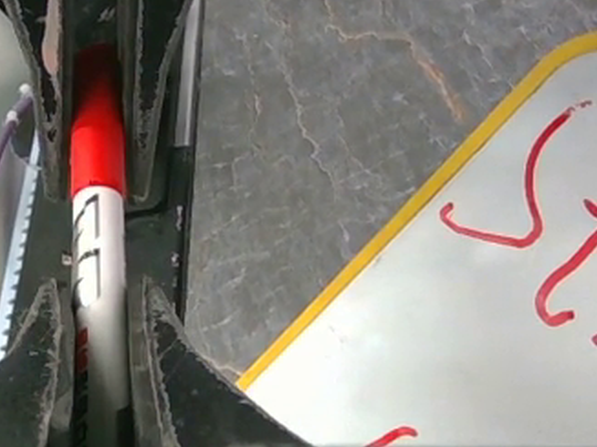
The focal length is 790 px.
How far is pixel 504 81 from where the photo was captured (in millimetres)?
497

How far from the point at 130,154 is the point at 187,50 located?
1.397 feet

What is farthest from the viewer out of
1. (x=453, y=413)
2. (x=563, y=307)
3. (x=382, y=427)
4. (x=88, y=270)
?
(x=382, y=427)

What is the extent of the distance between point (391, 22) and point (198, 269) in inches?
8.20

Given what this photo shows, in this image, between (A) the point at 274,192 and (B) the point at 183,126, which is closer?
(A) the point at 274,192

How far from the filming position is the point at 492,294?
10.68 inches

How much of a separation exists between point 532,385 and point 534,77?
3.73 inches

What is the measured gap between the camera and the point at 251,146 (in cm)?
52.0

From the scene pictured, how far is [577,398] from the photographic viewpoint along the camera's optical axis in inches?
9.74

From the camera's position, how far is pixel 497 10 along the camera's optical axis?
524mm

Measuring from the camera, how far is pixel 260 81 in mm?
547

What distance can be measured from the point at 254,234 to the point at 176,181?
0.072 meters

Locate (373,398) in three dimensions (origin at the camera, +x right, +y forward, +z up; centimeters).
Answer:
(2.6, 30.5, -6.5)

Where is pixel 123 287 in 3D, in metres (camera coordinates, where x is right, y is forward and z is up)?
(-0.031, 0.138, -0.011)

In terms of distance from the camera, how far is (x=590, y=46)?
0.254 metres

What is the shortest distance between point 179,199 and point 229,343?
10.9 centimetres

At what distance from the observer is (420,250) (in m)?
0.295

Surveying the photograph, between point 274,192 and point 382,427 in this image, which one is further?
point 274,192

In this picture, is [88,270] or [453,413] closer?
[88,270]

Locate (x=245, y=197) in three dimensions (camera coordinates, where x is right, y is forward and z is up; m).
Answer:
(-0.035, 0.501, 0.016)

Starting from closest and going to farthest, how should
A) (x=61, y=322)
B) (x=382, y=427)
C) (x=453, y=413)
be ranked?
1. (x=61, y=322)
2. (x=453, y=413)
3. (x=382, y=427)

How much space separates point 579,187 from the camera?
253 millimetres

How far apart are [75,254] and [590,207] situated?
163 mm
